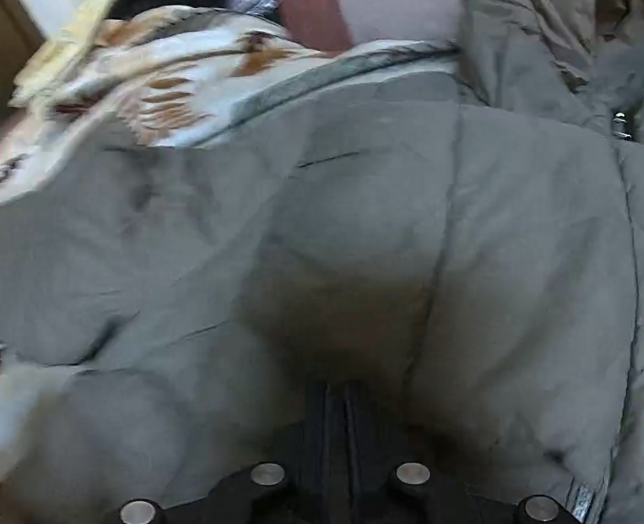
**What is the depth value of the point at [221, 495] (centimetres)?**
6.7 centimeters.

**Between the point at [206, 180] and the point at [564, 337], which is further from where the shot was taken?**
The point at [206, 180].

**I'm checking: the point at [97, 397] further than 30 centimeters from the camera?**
No.

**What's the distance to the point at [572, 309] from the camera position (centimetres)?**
11.2 centimeters.

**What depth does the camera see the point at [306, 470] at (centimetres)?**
7.8 centimeters.

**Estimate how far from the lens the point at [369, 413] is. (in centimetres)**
9.7 centimeters.

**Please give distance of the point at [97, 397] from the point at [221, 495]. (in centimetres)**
13.6 centimeters.

